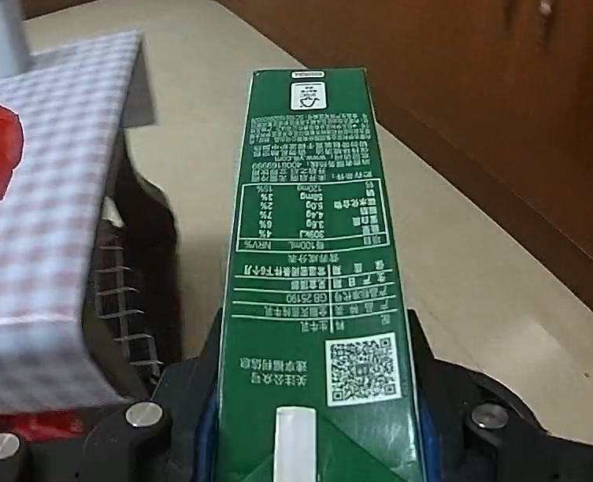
1. Tell me how far into the scene pixel (132, 216) sits, measured from the camera. Reply in plain English.
I'd say 78.1 cm.
2. Hey, which is nearer the camera, pixel (485, 362) or pixel (450, 142)? Reply in plain English.
Pixel (485, 362) is nearer the lens.
3. Order pixel (356, 158) and pixel (486, 419) by distance to the camera: which is closest? Reply in plain English.
I'd say pixel (486, 419).
4. How far apart are pixel (132, 216) and pixel (450, 142) in real space, point to point? Reply in plain English.
Roughly 67.9 cm.
